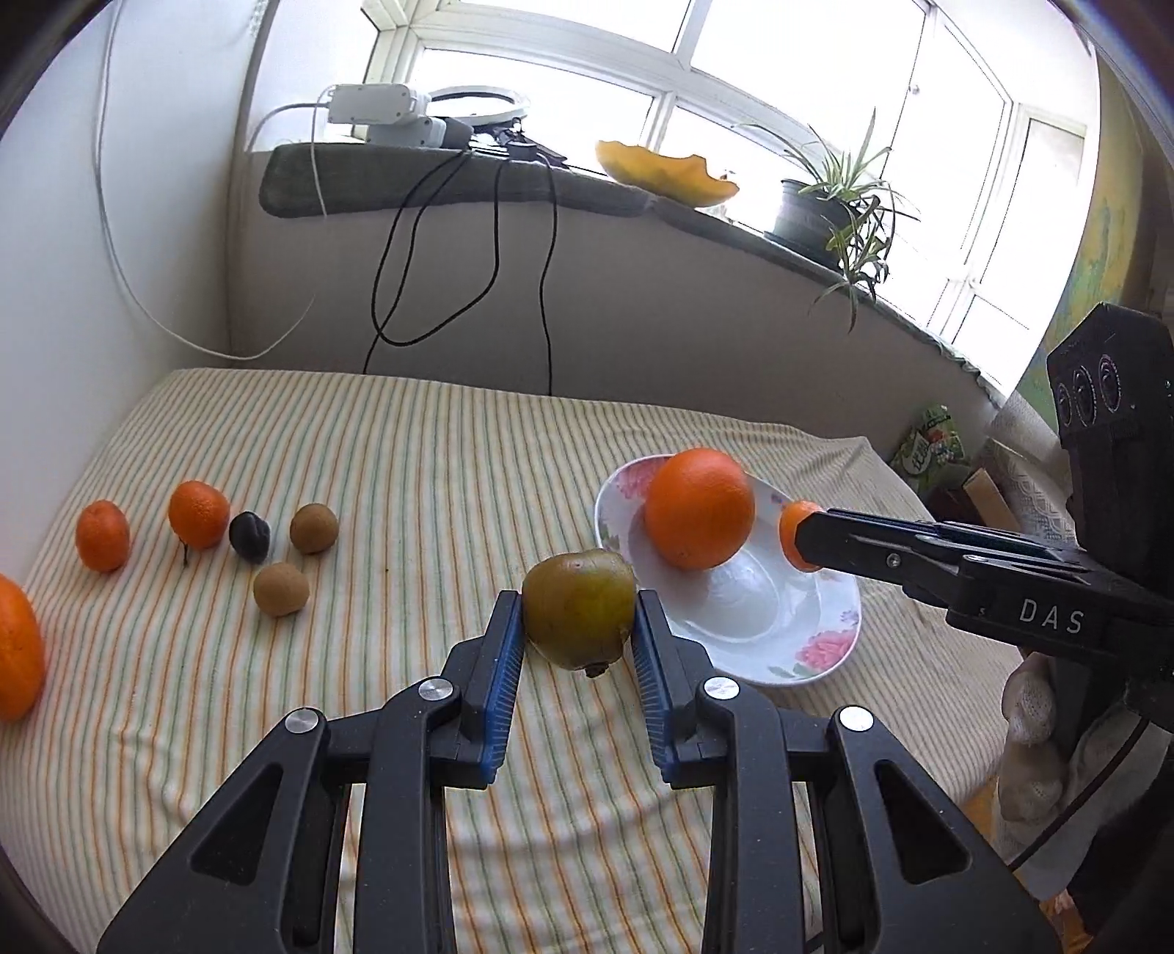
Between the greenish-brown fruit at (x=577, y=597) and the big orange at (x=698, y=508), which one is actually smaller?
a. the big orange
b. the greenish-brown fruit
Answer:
b
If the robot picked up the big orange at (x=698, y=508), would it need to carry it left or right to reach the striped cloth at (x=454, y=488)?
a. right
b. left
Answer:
b
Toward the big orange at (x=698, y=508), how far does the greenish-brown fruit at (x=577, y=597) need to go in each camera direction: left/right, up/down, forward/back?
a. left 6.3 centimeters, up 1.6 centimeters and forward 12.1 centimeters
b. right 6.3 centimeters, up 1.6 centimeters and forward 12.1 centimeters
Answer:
b
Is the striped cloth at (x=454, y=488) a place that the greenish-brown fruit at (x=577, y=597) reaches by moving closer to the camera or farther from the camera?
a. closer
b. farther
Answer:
b
